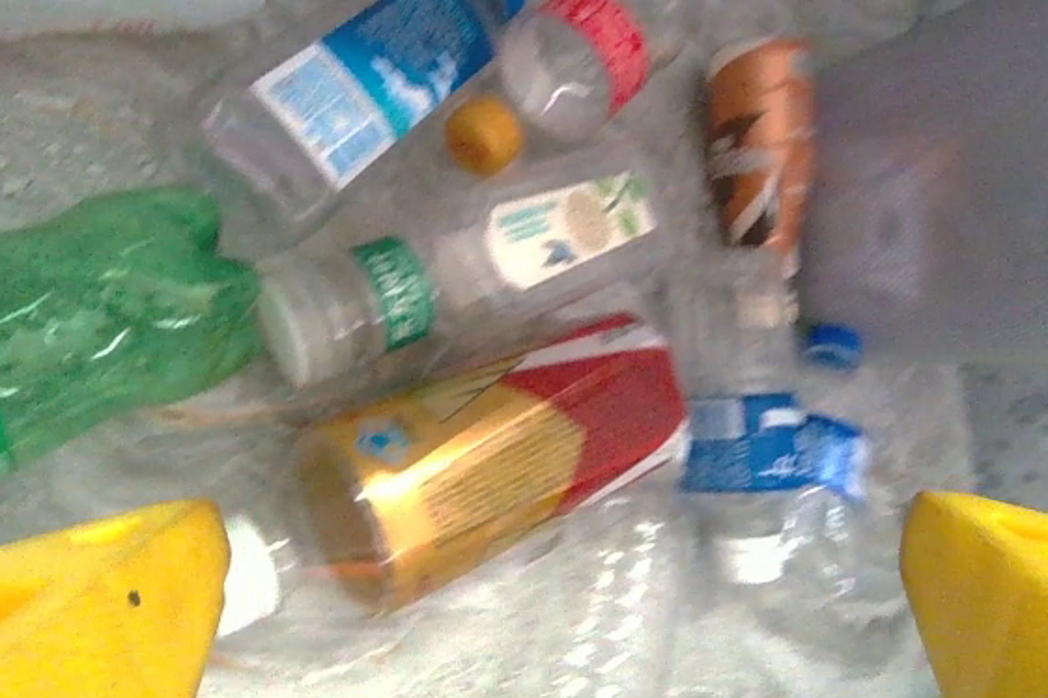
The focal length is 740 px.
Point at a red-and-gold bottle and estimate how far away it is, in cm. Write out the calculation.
Location: (505, 458)
Edge pixels: (410, 393), (471, 569)
Apparent span = sqrt((471 - 410)^2 + (569 - 393)^2) = 186 px
True span ≈ 6.0 cm
Distance = focal length * true span / apparent span = 740 * 6.0 / 186 = 23.9 cm
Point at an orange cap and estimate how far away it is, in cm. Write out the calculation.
Location: (486, 135)
Edge pixels: (457, 108), (511, 162)
Apparent span = sqrt((511 - 457)^2 + (162 - 108)^2) = 76 px
True span ≈ 3.0 cm
Distance = focal length * true span / apparent span = 740 * 3.0 / 76 = 29.2 cm
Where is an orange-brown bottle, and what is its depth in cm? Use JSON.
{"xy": [761, 159], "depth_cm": 40.6}
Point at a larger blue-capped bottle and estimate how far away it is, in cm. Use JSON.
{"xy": [365, 84], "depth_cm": 24.0}
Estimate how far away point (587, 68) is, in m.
0.310
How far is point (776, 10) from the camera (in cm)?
53.2
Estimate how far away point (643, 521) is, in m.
0.362
